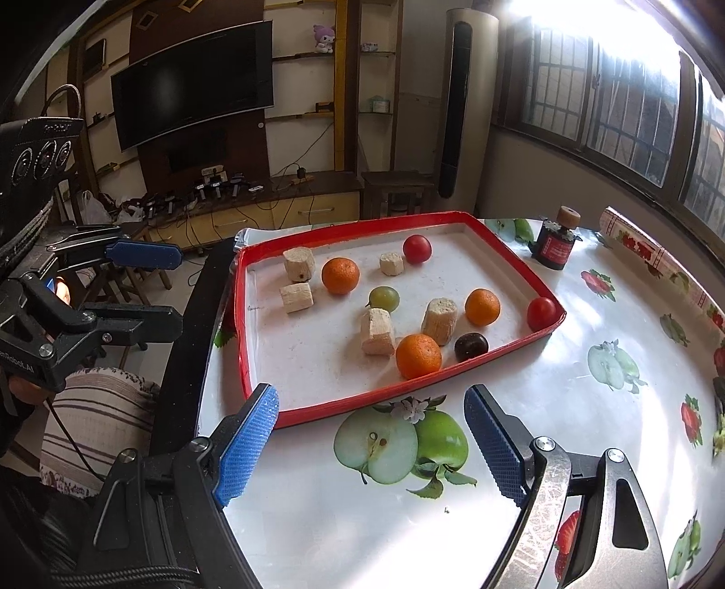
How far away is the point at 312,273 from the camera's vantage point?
284mm

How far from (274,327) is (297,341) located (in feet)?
0.097

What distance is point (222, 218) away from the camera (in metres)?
1.548

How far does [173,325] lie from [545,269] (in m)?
0.431

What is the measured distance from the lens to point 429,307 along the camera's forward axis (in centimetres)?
22.3

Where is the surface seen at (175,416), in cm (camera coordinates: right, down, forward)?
(-15.6, 8.4, 17.2)

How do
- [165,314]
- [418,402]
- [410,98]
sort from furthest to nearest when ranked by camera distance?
[410,98] > [418,402] > [165,314]

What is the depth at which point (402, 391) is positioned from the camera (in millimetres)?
193

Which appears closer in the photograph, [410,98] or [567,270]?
[567,270]

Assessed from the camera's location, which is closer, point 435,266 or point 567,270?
point 435,266

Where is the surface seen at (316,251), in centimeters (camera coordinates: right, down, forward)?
(-6.3, -7.2, 32.1)

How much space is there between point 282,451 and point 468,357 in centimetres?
15.9

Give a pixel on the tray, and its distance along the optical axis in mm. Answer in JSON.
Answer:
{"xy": [503, 258], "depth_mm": 312}

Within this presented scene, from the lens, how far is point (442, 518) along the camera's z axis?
0.138m

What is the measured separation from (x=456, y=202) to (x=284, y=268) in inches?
74.92

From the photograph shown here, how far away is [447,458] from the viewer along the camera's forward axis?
6.66 inches

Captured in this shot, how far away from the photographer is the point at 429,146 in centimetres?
179.9

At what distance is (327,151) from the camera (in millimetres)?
1830
